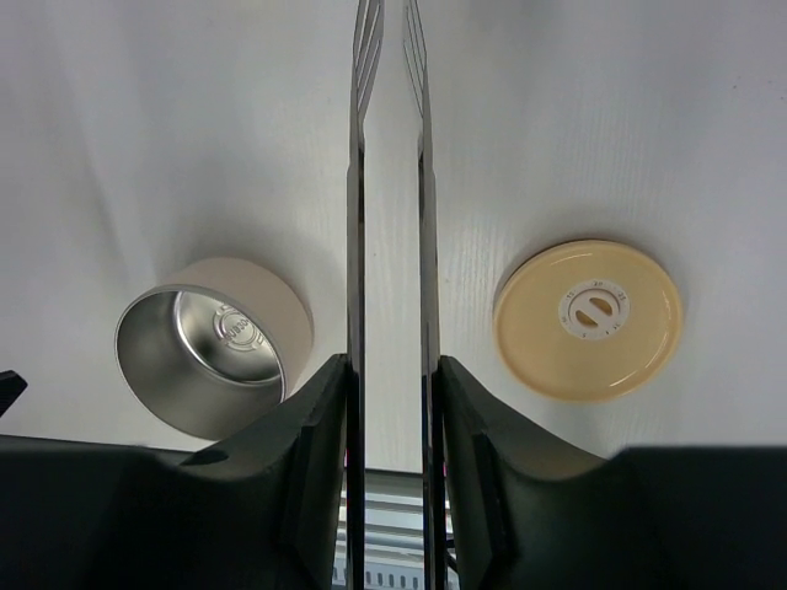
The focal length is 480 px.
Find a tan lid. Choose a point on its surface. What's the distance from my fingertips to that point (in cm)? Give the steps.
Where the fingertips would meet: pixel (392, 363), depth ≈ 14.9 cm
Tan lid: pixel (588, 314), depth ≈ 30.2 cm
Ahead = object depth − fingertip depth = 30.2 − 14.9 = 15.3 cm
Right of the fingertips ≈ 12.1 cm
Down from the fingertips ≈ -1.1 cm
Distance = √(ahead² + right² + down²) = √(15.3² + 12.1² + (-1.1)²) = 19.5 cm
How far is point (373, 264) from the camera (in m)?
0.322
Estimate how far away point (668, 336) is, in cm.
29.8
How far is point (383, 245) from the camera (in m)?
0.315
